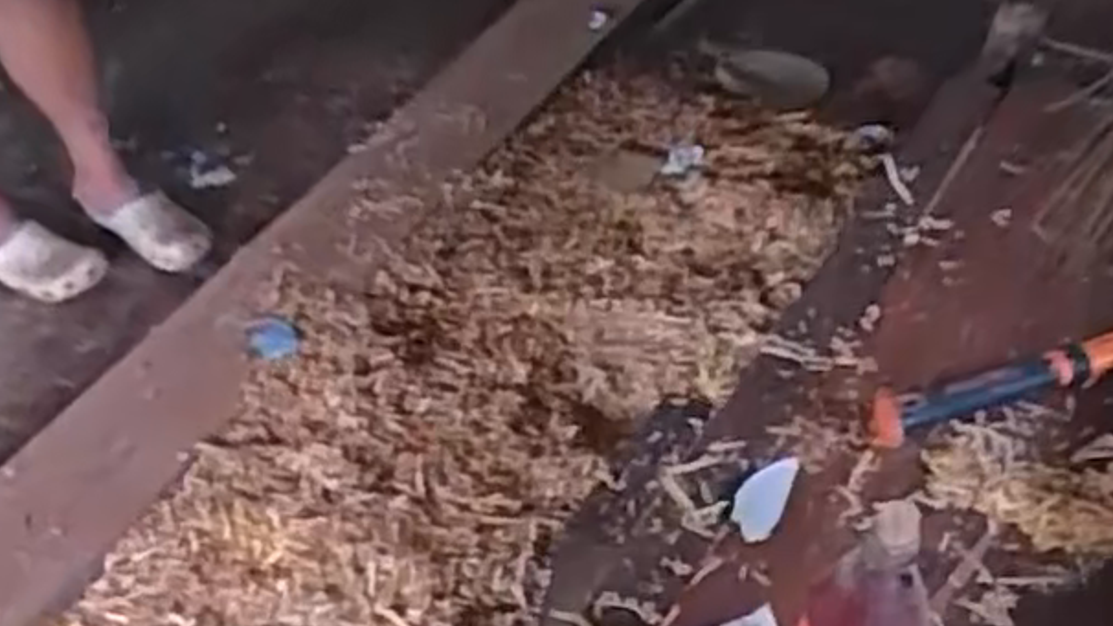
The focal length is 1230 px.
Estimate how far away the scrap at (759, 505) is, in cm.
84.5
